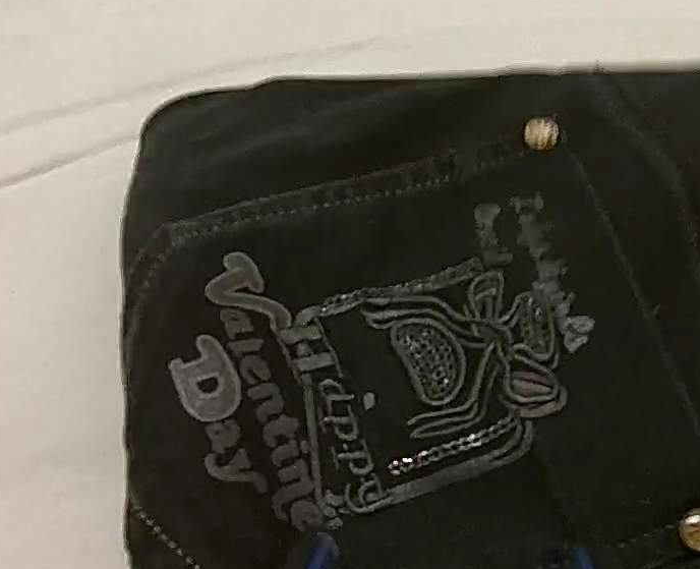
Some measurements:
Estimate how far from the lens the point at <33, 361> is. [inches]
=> 7.6
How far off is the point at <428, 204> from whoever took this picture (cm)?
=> 17.7
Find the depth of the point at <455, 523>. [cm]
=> 12.9
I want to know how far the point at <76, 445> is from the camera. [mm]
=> 172
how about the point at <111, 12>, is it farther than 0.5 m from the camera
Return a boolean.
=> false
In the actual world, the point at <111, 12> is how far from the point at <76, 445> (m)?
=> 0.327
